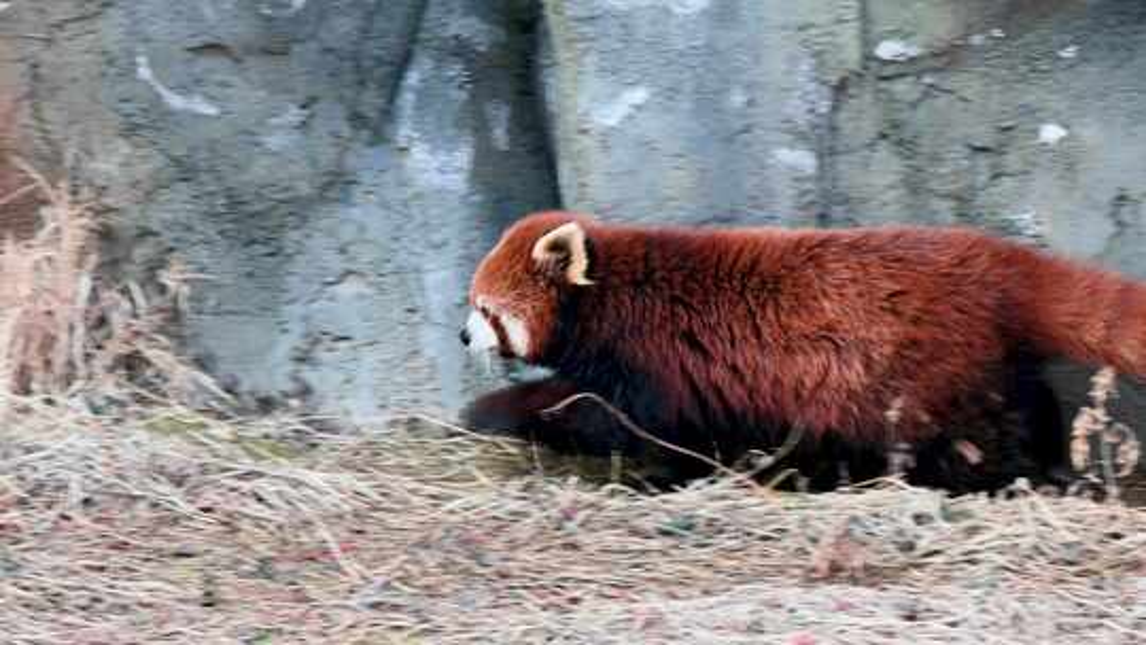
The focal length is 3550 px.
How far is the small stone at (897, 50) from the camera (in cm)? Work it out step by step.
Edge pixels: (873, 47), (922, 51)
True size ~ 16.7 cm
Size in pixels = sqrt((922 - 873)**2 + (51 - 47)**2) = 49 px
Depth = focal length * true size / size in pixels = 3550 * 16.7 / 49 = 1209.9 cm
